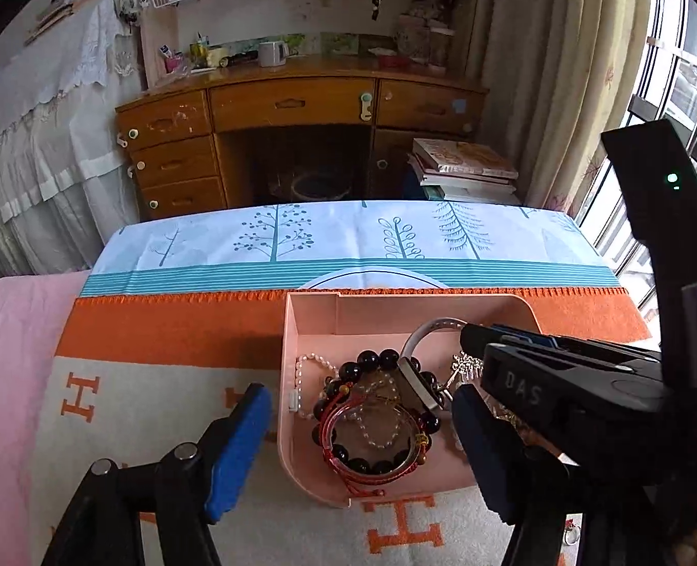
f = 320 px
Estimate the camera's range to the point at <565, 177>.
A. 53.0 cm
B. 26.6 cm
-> A. 53.0 cm
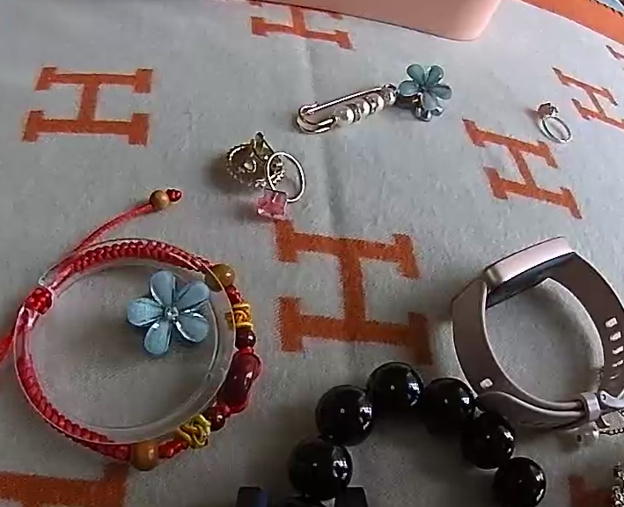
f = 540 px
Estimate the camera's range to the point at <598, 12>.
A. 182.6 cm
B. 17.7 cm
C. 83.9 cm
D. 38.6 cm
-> D. 38.6 cm
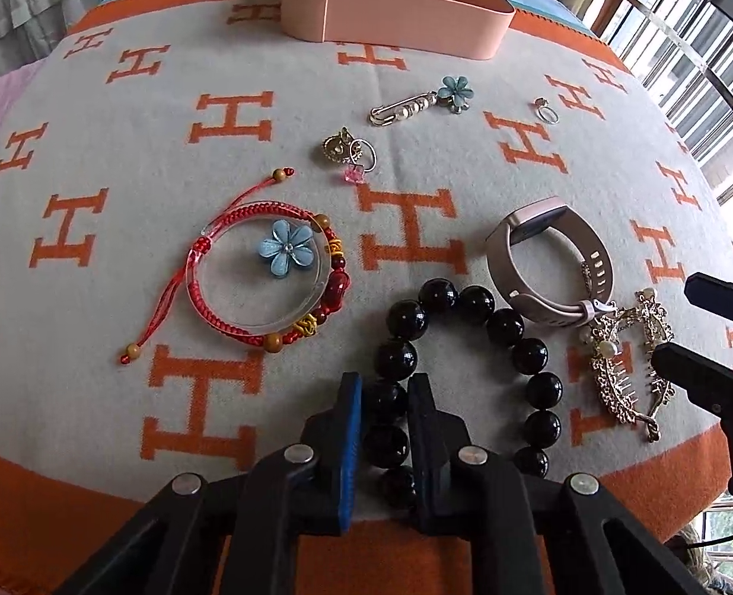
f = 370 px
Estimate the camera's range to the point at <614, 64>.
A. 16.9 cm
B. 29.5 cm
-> B. 29.5 cm
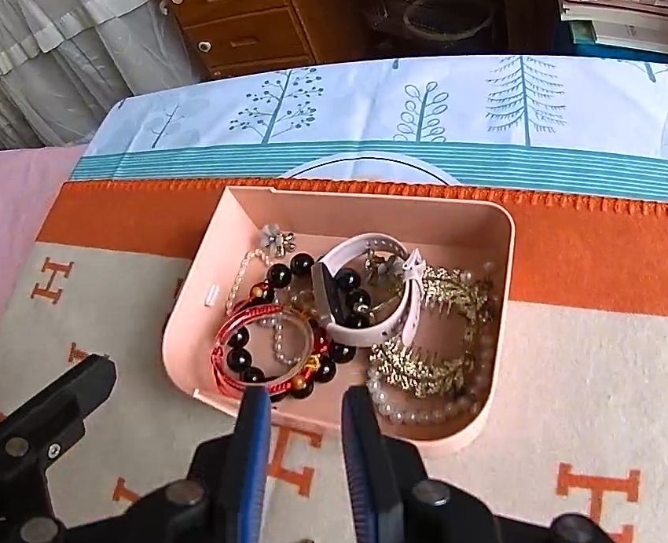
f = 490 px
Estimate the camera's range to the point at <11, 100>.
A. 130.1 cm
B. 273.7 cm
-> A. 130.1 cm
